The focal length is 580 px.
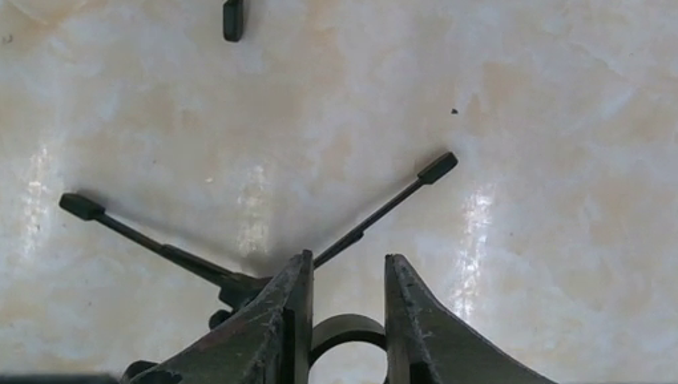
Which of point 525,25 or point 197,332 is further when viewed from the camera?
point 197,332

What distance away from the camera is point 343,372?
334 millimetres

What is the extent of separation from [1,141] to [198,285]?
0.444 feet

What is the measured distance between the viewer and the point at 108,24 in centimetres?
31.7

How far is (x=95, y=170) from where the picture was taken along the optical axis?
1.071 feet

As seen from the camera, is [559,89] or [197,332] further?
[197,332]

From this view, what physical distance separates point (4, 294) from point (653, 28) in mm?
395

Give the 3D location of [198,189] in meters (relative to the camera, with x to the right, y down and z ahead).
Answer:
(-0.078, -0.002, 0.326)

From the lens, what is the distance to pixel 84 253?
332 millimetres

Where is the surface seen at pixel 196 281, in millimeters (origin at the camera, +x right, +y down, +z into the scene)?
(-81, 51, 332)

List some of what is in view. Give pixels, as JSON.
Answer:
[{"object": "empty clip ring", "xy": [350, 382]}]

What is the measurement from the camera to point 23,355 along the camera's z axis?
34.0 centimetres

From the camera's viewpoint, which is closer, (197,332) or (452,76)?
(452,76)

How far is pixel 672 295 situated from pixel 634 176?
0.242 feet

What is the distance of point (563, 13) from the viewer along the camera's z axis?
308 mm

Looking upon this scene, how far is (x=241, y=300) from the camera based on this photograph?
1.061 ft

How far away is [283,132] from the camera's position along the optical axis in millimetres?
320

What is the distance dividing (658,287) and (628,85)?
0.385ft
